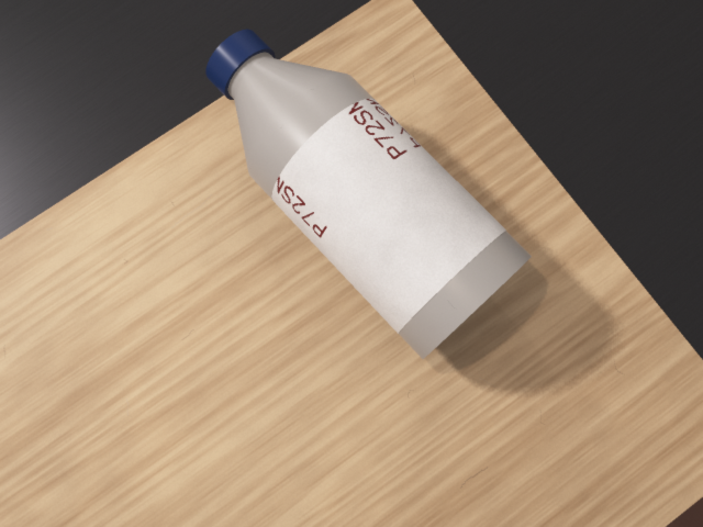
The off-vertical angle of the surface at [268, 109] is 53°.
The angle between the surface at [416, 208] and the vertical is 84°.
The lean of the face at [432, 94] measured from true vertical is 90°.
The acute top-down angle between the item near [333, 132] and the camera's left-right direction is 47°.
